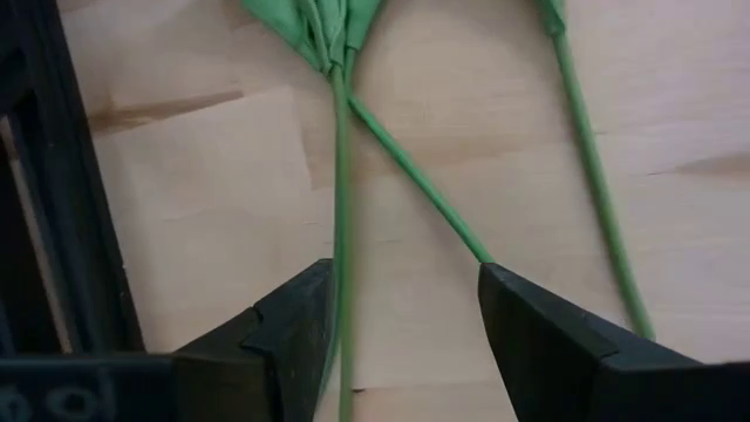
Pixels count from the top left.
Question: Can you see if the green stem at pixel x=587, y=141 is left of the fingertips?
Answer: Nope

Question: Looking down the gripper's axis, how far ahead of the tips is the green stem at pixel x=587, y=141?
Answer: Roughly 0.035 metres.

